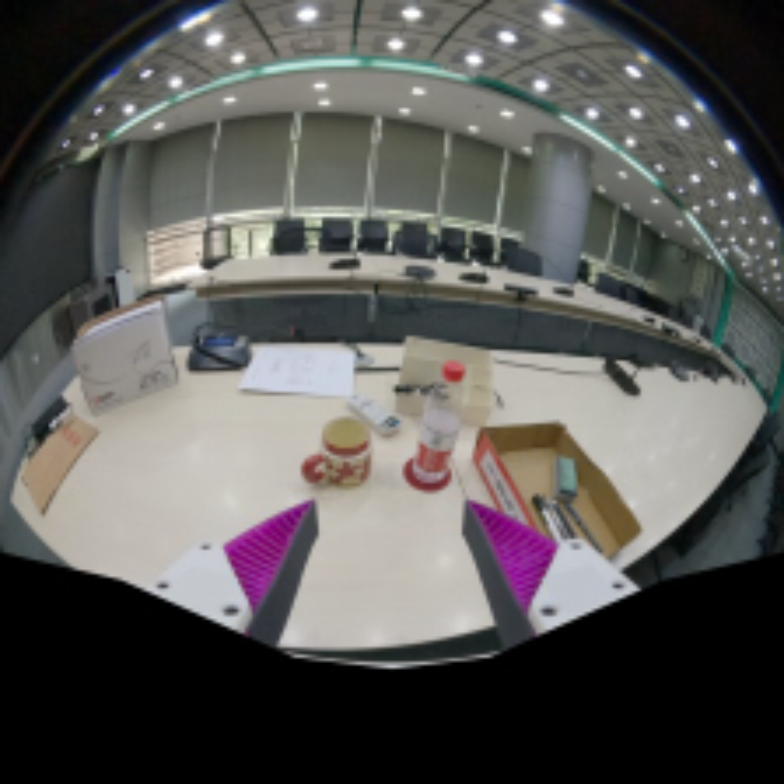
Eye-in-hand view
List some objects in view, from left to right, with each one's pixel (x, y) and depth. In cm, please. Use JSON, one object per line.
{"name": "white paper sheet", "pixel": [271, 369], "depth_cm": 78.3}
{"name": "red patterned mug", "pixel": [344, 460], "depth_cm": 47.0}
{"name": "white remote control", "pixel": [383, 421], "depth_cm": 62.8}
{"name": "beige box", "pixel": [425, 362], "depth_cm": 71.8}
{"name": "plastic bottle", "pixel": [442, 407], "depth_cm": 44.4}
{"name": "open cardboard box", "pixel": [512, 463], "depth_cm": 58.8}
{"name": "green small box", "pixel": [565, 481], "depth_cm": 51.0}

